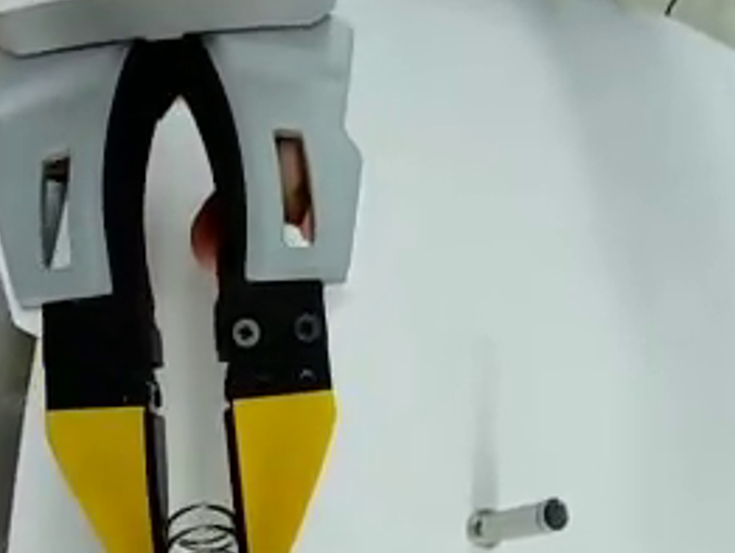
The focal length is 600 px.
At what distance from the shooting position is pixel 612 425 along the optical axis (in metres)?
0.27

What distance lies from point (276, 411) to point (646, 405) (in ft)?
0.79

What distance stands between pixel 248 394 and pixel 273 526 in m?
0.03

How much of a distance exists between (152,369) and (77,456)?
0.02m

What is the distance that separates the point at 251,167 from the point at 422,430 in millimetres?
159

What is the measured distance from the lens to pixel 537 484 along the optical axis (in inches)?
9.68

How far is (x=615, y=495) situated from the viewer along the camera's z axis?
0.834 ft

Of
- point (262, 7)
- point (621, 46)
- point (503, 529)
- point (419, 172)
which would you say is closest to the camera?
point (262, 7)

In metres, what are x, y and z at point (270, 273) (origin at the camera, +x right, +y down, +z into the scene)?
(-0.019, -0.001, 0.117)

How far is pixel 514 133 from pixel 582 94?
9.0cm

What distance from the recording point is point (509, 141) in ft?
1.12

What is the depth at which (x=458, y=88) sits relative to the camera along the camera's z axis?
0.35m

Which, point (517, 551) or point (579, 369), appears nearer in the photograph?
point (517, 551)

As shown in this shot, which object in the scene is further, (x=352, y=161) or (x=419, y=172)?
(x=419, y=172)

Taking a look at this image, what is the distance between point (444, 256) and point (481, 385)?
0.212 feet

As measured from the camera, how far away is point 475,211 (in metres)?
0.31

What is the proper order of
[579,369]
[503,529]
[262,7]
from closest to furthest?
[262,7] → [503,529] → [579,369]

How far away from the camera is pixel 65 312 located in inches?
4.16

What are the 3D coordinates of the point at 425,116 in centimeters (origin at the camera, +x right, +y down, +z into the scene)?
(3.6, -9.1, 33.4)

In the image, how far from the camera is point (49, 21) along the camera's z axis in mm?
93

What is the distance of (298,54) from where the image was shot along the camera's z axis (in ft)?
0.40

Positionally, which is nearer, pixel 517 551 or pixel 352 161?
pixel 352 161

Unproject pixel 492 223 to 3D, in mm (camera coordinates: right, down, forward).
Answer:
(66, -29, 308)
